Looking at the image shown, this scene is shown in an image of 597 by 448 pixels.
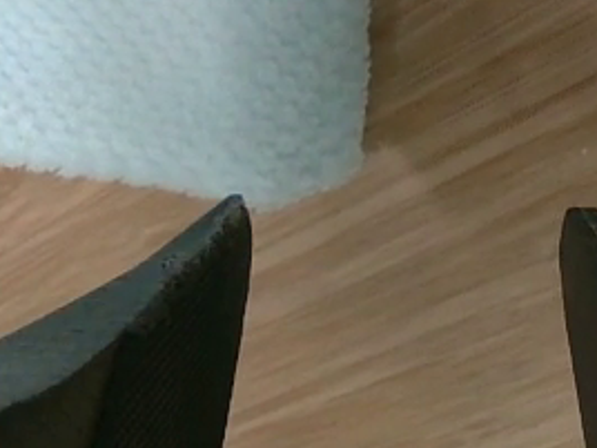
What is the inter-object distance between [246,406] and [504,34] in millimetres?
111

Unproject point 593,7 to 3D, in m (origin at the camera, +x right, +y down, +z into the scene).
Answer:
(0.053, -0.039, 0.149)

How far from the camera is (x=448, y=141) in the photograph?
17.1 centimetres

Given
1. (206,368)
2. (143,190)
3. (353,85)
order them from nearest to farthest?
1. (206,368)
2. (353,85)
3. (143,190)

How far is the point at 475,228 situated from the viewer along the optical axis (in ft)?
0.575

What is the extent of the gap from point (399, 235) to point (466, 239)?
0.014 metres

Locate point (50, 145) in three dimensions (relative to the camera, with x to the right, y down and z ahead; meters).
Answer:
(-0.050, -0.016, 0.187)

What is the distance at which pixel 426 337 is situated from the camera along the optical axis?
7.49 inches

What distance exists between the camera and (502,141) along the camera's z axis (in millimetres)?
166

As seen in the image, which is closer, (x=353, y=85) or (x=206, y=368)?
(x=206, y=368)

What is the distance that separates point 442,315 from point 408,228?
0.067 feet

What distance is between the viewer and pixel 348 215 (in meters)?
0.187

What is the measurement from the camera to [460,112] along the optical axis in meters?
0.167

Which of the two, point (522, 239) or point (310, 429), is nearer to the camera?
point (522, 239)

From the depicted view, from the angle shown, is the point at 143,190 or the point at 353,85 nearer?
the point at 353,85

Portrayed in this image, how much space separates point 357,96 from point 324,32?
0.015 metres

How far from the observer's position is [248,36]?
0.530 ft

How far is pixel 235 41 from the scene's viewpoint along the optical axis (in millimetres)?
163

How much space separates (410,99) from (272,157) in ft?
0.096

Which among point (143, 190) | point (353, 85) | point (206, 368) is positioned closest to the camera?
point (206, 368)

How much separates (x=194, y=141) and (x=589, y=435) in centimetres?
9.1

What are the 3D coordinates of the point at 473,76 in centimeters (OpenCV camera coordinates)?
(3.3, -2.8, 16.3)

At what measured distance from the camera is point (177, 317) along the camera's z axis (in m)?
0.110
